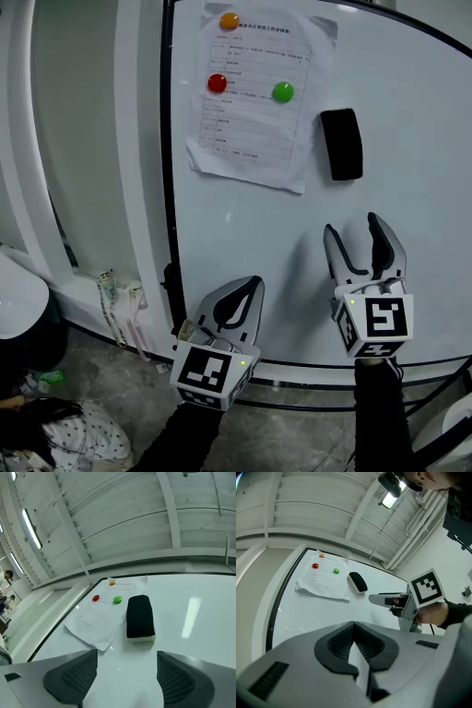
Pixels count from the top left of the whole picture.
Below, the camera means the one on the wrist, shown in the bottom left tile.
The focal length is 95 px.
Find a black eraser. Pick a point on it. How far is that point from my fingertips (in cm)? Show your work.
Where the fingertips would meet: pixel (119, 647), depth ≈ 10.7 cm
Black eraser: pixel (139, 618), depth ≈ 17.9 cm
Ahead = object depth - fingertip depth = 17.9 - 10.7 = 7.2 cm
Right of the fingertips ≈ 3.4 cm
Down from the fingertips ≈ -2.3 cm
Total distance = √(ahead² + right² + down²) = √(7.2² + 3.4² + (-2.3)²) = 8.3 cm
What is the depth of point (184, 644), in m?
0.142
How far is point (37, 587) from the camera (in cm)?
360.0
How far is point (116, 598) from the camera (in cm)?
30.0
